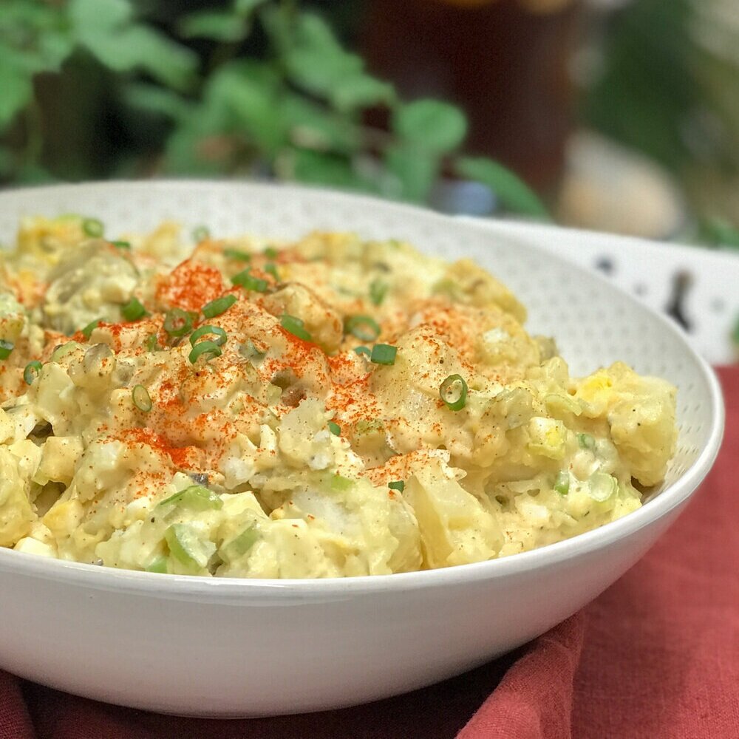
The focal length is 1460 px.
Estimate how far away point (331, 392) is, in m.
0.364
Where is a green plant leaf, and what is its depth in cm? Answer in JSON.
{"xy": [502, 185], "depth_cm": 58.7}
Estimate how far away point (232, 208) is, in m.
0.498
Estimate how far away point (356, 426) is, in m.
0.351
